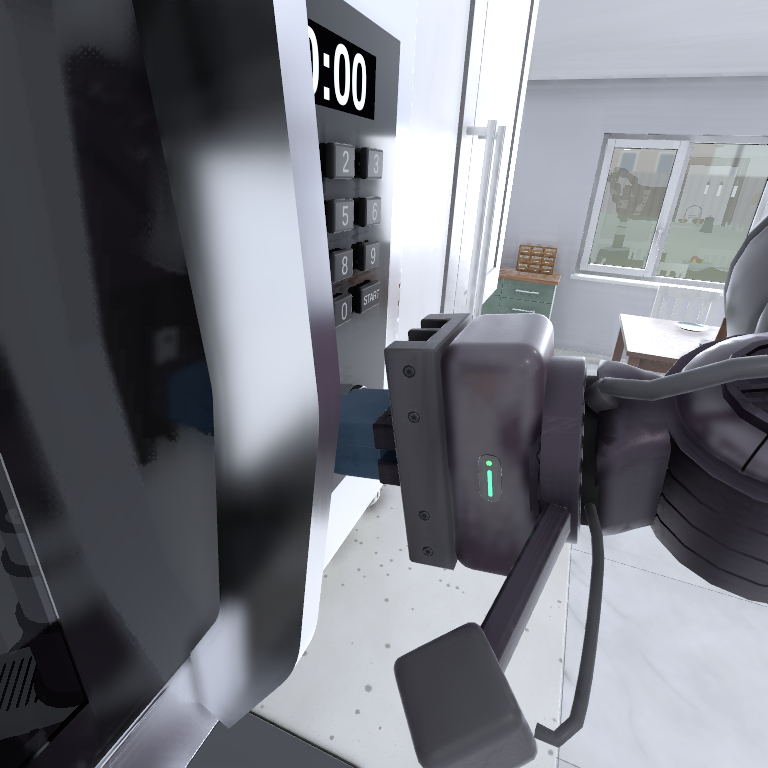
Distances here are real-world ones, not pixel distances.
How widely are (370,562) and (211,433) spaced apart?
32.73 inches

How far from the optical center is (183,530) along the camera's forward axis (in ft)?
0.567

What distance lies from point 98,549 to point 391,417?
0.354ft

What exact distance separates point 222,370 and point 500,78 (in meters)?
0.963

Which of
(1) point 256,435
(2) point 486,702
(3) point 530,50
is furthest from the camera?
(3) point 530,50

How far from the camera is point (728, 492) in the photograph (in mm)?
126

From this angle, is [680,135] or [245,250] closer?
[245,250]

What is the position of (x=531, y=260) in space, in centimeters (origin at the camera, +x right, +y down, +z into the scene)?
(136.1, -114.0, 427.6)

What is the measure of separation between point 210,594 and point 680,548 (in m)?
0.182

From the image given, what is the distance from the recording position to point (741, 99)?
11.318 ft

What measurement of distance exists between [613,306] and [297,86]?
15.653ft

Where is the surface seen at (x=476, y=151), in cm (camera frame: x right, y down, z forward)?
(15.5, -38.9, 77.4)

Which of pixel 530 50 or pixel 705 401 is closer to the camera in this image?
pixel 705 401

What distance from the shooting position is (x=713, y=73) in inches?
132.53

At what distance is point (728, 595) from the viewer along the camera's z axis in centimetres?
204.4

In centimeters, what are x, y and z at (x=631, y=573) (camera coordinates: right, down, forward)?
(114.0, 87.3, 213.4)

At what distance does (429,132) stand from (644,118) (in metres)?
4.157

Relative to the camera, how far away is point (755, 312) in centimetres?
18.8

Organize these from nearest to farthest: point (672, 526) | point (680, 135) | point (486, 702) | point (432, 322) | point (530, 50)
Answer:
point (486, 702) < point (672, 526) < point (432, 322) < point (530, 50) < point (680, 135)

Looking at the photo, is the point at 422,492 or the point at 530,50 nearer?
the point at 422,492

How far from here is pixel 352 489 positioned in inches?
13.04

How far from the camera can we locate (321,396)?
0.385ft

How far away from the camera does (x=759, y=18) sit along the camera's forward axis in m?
2.237
